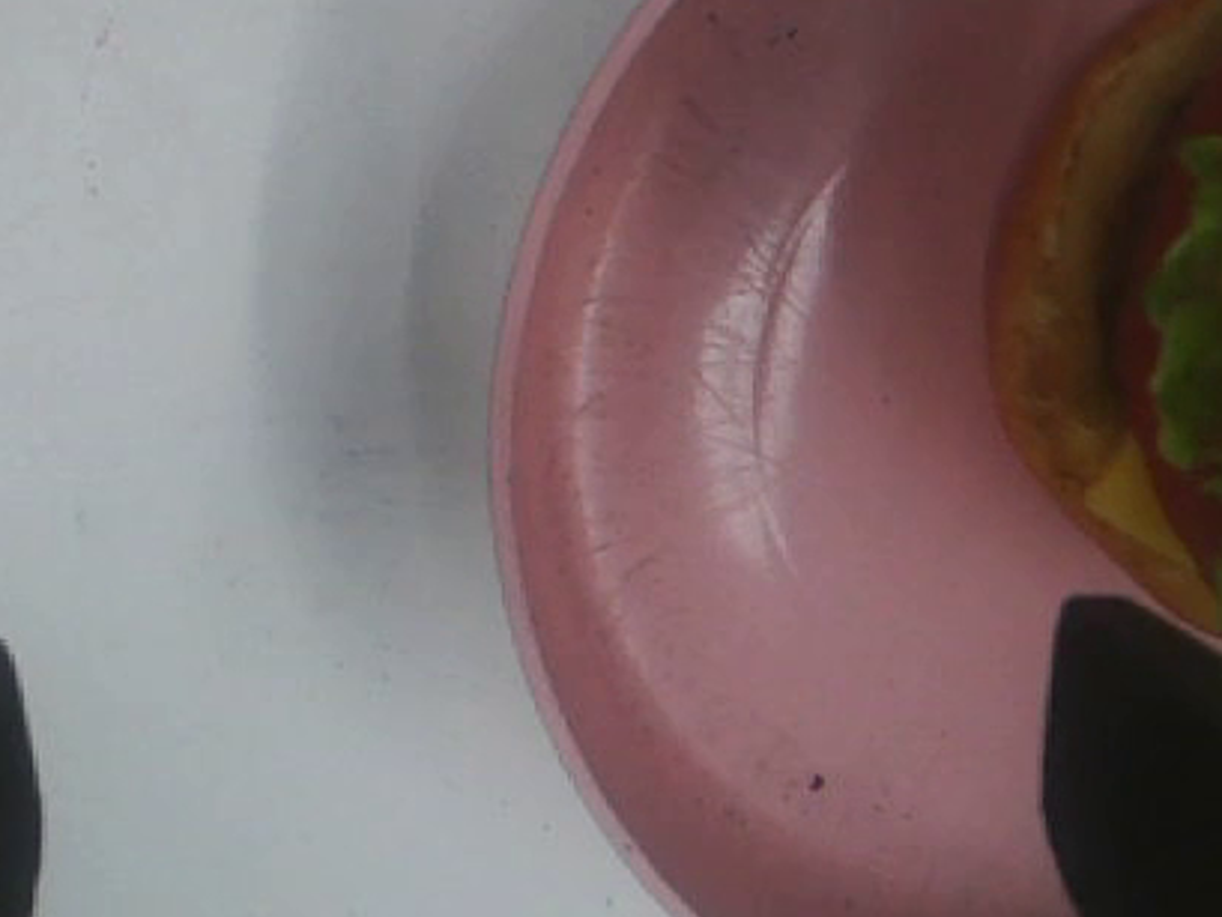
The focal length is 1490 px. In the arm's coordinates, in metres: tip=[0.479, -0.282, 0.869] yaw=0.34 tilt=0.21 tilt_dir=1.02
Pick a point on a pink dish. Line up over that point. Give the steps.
Pink dish: pixel (787, 563)
Spot straight below the gripper: (376, 370)
Offset right in the image ≈ 0.066 m
Offset up in the image ≈ -0.033 m
Image right, in the arm's axes = (cos(yaw), sin(yaw)) = (cos(0.34), sin(0.34)) = (0.943, 0.333)
Image up, in the arm's axes = (-sin(yaw), cos(yaw)) = (-0.333, 0.943)
Move = offset right * image right + offset up * image up = 0.066 * (0.943, 0.333) + (-0.033) * (-0.333, 0.943) = (0.073, -0.009) m
Target = tip + move = (0.479, -0.282) + (0.073, -0.009) = (0.552, -0.291) m
Length of the move = sqrt(0.073^2 + (-0.009)^2) = 0.074 m
Lined up before moving (within 0.02 m)? 0.074 >= 0.02, so no
